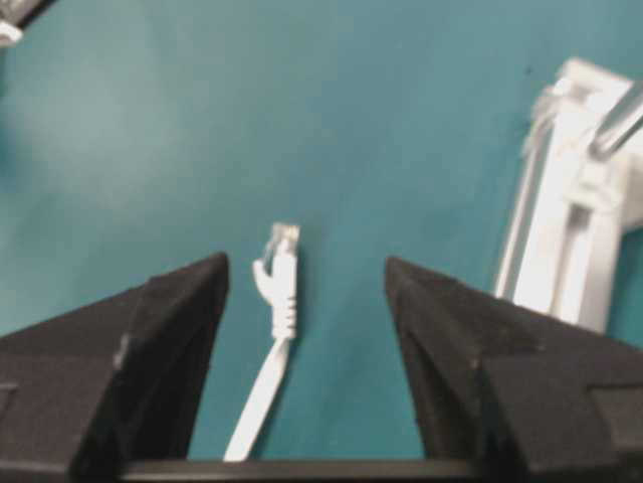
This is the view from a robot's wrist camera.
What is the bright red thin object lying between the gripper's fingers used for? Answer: It isn't red; it's white.
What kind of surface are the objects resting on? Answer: They are on a plain, flat teal surface.
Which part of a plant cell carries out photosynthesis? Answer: The chloroplast
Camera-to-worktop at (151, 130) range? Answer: Estimated at 23.9 cm.
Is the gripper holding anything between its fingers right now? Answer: No, its fingers are open and not gripping anything.
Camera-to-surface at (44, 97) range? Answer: 23.8 cm or so.
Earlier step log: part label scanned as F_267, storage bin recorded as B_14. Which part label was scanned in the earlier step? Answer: The part label scanned was F_267.
